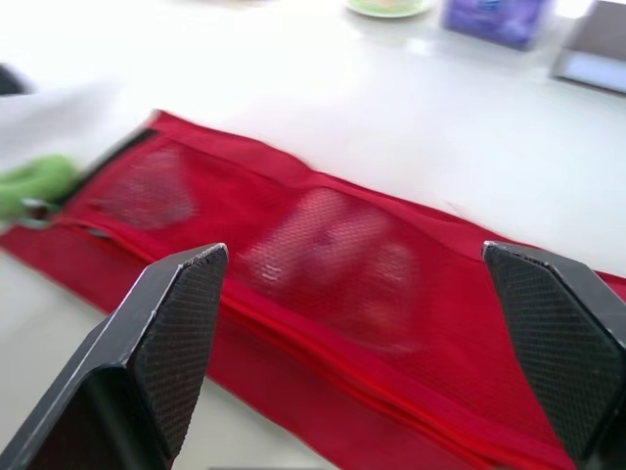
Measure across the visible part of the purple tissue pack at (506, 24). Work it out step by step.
Actual size ≈ 11.2 cm
Edge pixels: (444, 24), (541, 24)
Apparent size = 541 − 444 = 97 px
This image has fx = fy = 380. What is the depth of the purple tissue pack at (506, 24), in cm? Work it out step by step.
Depth = focal length × actual size ÷ apparent size = 380 × 11.2 ÷ 97 = 43.9 cm
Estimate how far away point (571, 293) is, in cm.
6.8
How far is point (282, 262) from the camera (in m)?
0.251
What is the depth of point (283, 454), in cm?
18.2
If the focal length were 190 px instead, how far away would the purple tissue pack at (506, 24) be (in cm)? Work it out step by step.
Depth = focal length × actual size ÷ apparent size = 190 × 11.2 ÷ 97 = 21.9 cm
